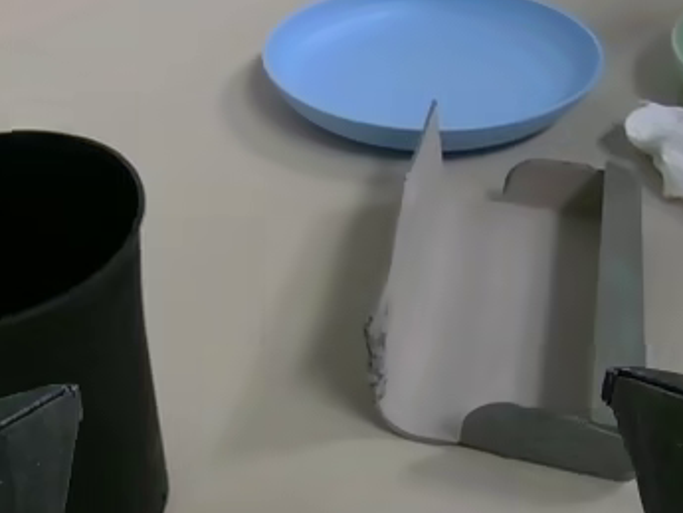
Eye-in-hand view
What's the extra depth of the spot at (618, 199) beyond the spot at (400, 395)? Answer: 55 millimeters, approximately.
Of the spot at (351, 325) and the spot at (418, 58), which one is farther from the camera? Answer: My answer is the spot at (418, 58).
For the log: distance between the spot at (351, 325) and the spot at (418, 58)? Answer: Looks like 230 millimeters.
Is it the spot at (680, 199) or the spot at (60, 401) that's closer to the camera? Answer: The spot at (60, 401) is nearer.
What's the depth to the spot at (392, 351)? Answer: Maybe 293 millimeters.
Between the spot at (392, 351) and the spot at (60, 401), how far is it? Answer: Roughly 205 millimeters.
